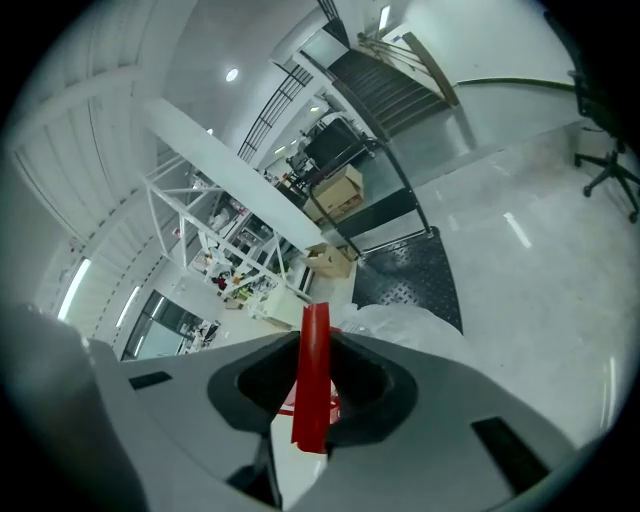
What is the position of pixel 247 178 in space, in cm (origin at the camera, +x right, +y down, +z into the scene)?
(-63.3, -75.1, 121.4)

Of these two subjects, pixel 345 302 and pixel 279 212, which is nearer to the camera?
pixel 345 302

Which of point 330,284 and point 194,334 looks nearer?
point 330,284

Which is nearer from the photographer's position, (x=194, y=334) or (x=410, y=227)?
(x=410, y=227)

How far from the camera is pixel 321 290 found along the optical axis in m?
1.58

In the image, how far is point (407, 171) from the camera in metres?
1.16

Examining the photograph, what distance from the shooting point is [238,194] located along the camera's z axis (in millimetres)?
1238

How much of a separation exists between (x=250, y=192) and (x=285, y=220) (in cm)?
42.2

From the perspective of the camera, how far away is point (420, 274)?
0.73 meters

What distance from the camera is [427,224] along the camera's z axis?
752 mm

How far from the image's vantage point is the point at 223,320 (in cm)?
405.2

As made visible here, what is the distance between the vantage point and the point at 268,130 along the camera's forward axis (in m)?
5.31

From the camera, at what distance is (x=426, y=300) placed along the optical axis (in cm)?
63.6

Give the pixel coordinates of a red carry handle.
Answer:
[312, 376]

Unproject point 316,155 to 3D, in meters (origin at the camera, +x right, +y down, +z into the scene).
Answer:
(-0.004, -1.719, 2.180)

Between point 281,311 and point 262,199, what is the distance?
3.420 feet

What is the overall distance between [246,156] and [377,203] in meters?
8.60

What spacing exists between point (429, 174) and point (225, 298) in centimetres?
657.0
